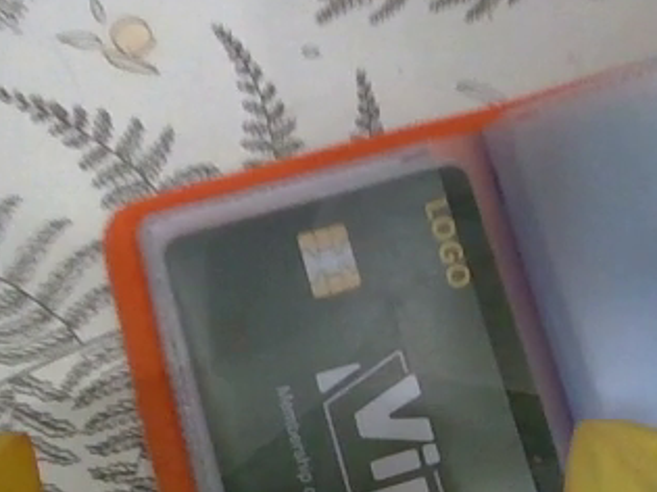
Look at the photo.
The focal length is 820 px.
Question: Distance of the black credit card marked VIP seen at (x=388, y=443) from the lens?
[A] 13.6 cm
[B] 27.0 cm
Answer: A

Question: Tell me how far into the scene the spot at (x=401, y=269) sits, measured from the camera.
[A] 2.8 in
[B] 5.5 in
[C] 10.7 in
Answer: B

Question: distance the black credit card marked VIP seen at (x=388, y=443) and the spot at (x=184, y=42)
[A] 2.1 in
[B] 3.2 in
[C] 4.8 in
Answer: B

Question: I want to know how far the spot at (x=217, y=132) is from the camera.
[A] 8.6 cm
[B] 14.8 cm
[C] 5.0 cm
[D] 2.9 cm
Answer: B

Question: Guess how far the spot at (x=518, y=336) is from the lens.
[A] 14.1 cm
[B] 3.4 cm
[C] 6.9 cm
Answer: A

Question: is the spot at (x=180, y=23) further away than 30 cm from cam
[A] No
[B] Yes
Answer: A

